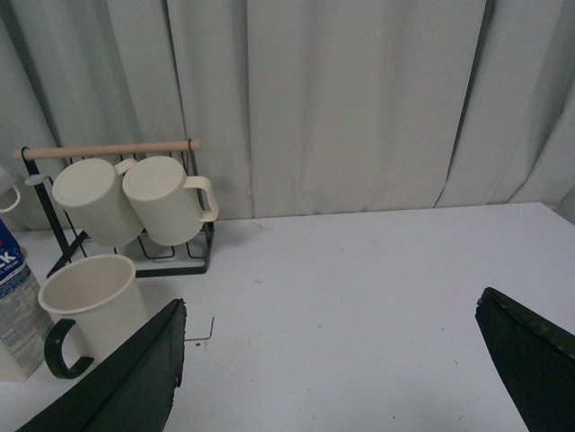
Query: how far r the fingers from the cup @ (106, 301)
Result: 32.0 centimetres.
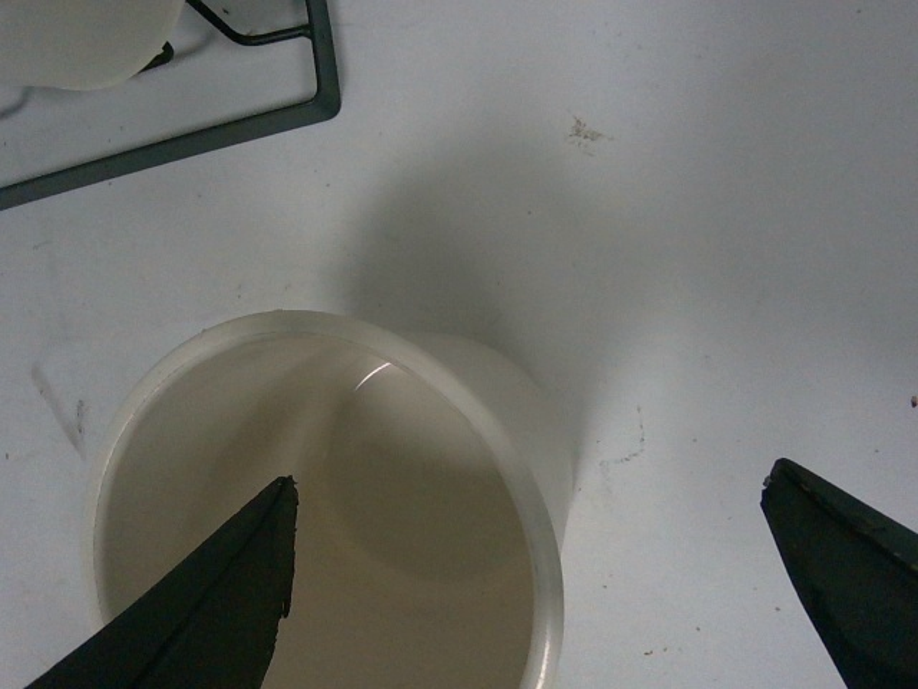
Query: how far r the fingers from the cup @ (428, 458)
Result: 9.3 centimetres.
